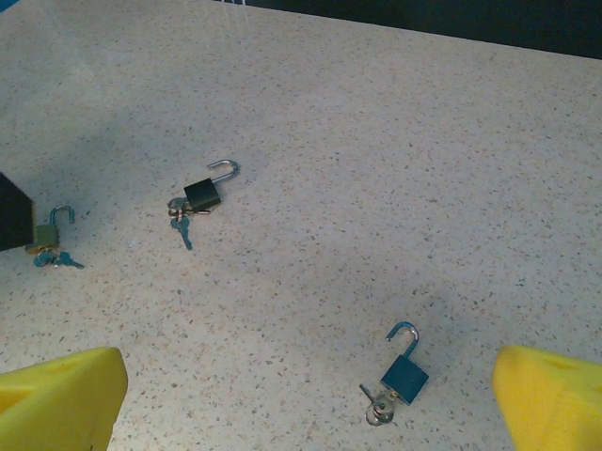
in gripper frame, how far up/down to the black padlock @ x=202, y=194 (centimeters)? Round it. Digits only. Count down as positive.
5
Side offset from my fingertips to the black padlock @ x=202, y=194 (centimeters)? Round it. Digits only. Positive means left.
10
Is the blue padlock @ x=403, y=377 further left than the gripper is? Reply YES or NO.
NO.
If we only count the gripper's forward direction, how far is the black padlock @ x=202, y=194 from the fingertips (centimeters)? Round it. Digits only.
26
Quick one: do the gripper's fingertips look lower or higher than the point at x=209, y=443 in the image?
Higher.
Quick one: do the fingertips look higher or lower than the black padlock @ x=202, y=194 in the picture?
Lower.
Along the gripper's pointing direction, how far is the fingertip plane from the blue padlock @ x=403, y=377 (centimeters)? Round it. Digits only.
12
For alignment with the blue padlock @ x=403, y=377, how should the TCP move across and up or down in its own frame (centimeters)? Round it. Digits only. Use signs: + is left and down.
(-7, 13)
